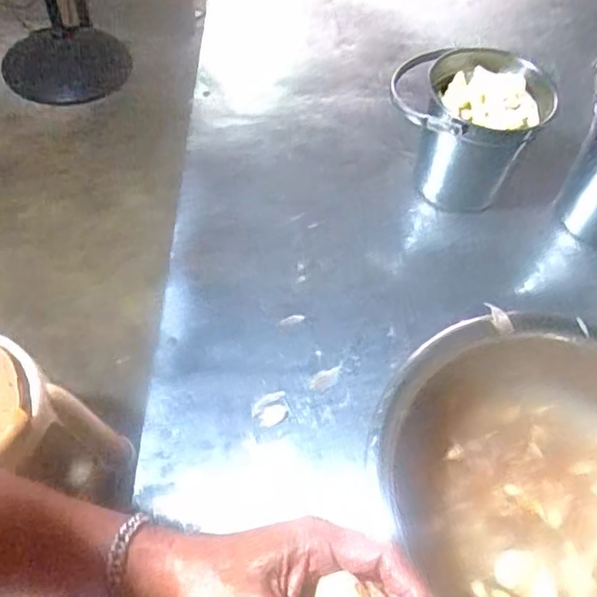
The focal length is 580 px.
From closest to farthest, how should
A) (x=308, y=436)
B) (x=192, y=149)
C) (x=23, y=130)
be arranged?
(x=308, y=436) < (x=192, y=149) < (x=23, y=130)

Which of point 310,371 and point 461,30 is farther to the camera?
point 461,30

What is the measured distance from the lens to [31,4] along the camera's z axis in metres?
1.91

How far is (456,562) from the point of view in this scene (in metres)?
0.44

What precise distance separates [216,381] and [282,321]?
9.0 centimetres

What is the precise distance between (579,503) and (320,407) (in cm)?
22.8

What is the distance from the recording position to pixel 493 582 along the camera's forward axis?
0.44 meters

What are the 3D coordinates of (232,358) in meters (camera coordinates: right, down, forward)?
(-0.064, 0.058, 0.568)

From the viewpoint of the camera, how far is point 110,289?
153.0cm

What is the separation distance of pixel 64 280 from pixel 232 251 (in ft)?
3.56

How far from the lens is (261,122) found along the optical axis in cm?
74.9

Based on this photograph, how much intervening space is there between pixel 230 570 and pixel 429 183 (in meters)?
0.52

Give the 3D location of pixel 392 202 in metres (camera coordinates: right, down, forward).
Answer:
(0.110, -0.112, 0.687)

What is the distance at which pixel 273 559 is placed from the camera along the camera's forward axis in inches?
11.88

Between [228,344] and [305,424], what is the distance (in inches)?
4.41

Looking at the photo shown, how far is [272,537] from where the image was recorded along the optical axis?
31.2 centimetres

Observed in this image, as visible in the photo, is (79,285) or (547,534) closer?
(547,534)

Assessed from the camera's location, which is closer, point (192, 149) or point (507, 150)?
point (507, 150)

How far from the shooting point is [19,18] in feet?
6.43

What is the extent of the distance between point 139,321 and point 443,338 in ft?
3.60

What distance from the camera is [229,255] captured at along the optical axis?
2.068 feet

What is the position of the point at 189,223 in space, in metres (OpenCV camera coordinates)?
(-0.121, -0.083, 0.649)

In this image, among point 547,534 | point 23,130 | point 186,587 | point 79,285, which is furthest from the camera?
point 23,130
